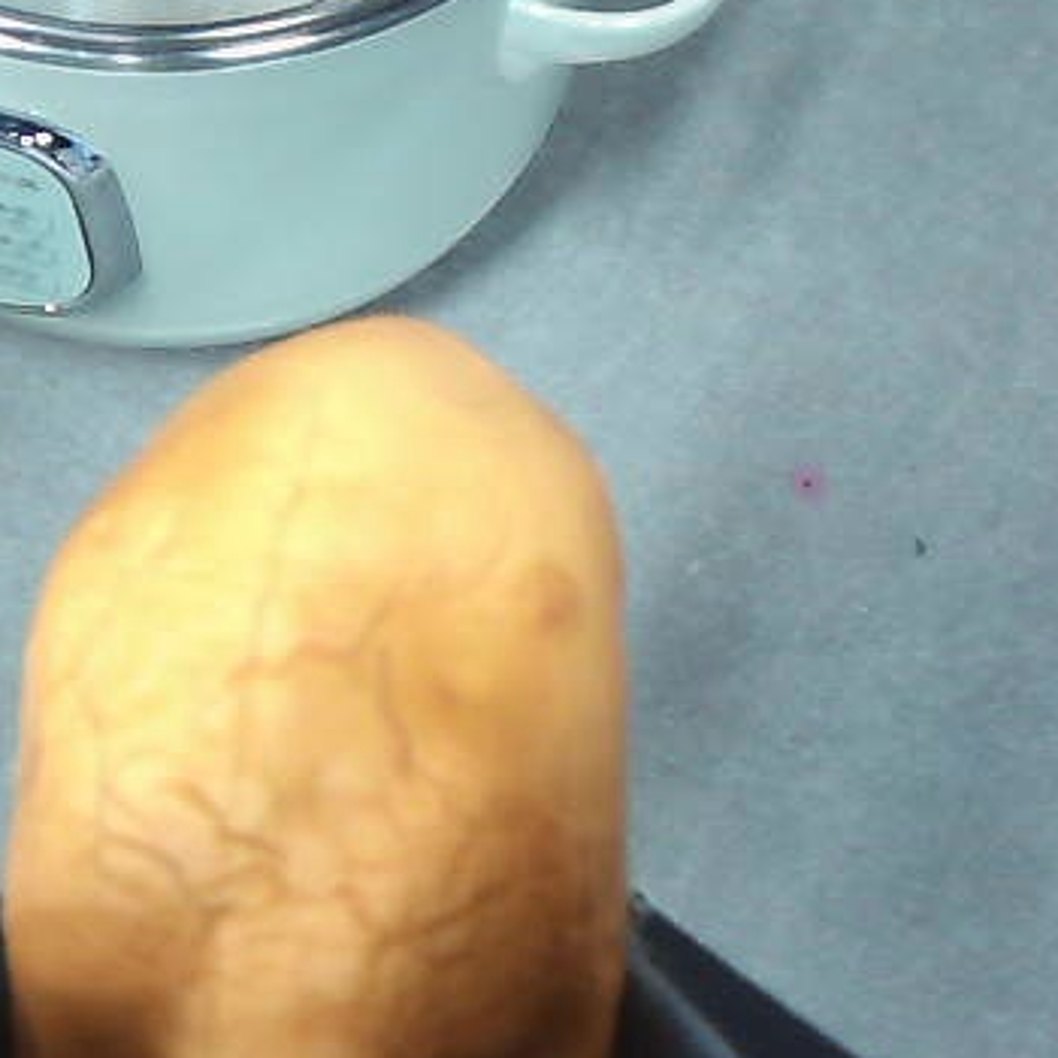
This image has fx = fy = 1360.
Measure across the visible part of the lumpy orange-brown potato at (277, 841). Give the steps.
True size ≈ 4.6 cm
Edges: (10, 841), (624, 841)
Apparent size = 624 - 10 = 614 px
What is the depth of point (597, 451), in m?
0.406
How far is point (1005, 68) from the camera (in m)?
0.453
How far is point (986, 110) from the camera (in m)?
0.448
